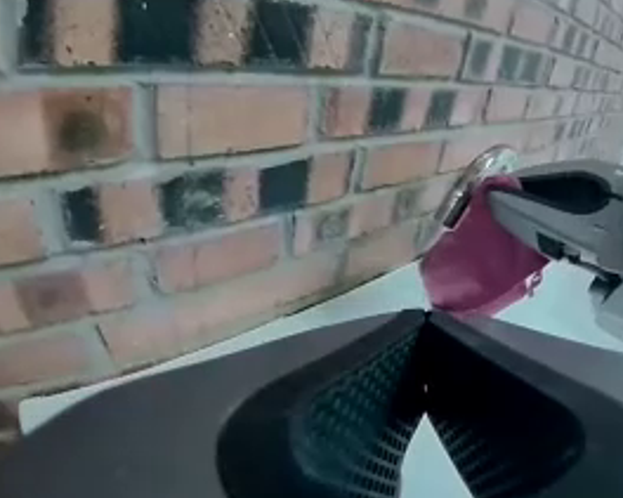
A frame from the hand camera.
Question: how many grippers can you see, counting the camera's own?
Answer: Two grippers

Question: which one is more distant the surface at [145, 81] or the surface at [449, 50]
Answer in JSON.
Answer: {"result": "surface at [449, 50]"}

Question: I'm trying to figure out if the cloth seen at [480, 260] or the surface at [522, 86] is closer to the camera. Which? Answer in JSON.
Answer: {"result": "cloth seen at [480, 260]"}

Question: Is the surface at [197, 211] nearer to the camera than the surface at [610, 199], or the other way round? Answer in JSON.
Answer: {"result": "surface at [610, 199]"}

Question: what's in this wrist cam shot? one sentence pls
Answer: Dark gripper jaws in the foreground over a pale surface, with a soft-looking pink item and a shiny rounded object at another gripper on the right, next to a brick wall.

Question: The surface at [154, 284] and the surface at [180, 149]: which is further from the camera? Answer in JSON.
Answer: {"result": "surface at [154, 284]"}

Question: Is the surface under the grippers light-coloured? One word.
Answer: Yes

